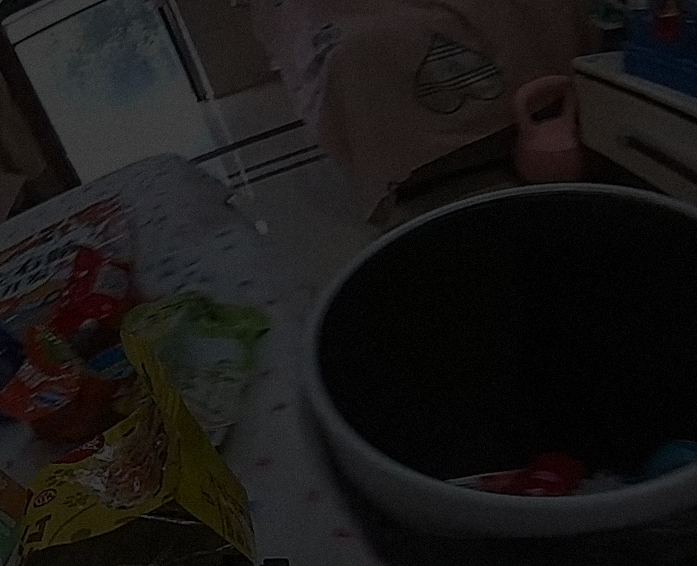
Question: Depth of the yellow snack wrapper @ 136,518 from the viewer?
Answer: 10.4 centimetres

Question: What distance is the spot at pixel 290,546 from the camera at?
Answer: 19.7 centimetres

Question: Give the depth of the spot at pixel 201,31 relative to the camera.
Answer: 338.0 centimetres

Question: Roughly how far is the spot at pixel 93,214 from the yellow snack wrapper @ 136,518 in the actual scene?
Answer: 43.1 centimetres

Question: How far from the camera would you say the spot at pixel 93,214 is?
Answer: 48.7 centimetres

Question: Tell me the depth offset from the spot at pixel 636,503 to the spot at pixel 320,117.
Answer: 135.6 centimetres

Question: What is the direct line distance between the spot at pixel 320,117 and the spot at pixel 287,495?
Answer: 138.2 centimetres

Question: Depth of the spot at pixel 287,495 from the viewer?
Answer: 21.5 centimetres

